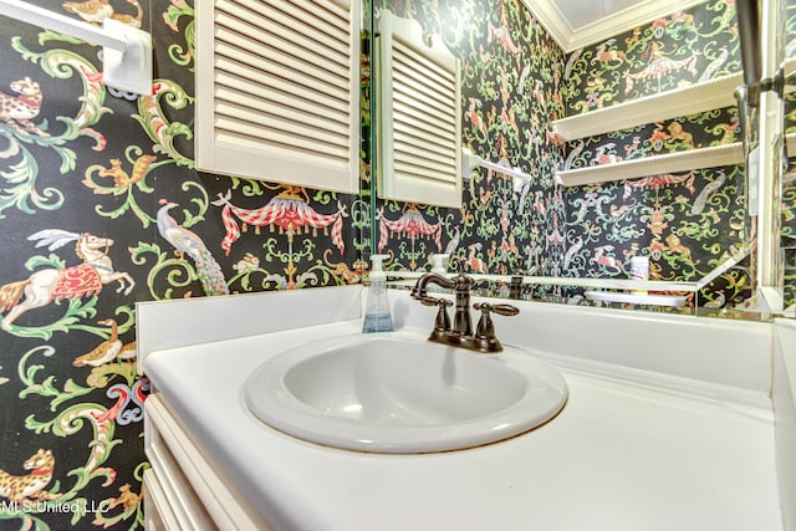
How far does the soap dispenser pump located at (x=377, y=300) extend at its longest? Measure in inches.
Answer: 6.1 inches
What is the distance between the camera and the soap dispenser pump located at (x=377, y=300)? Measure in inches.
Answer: 34.4 inches
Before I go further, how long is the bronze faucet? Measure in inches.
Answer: 7.1 inches
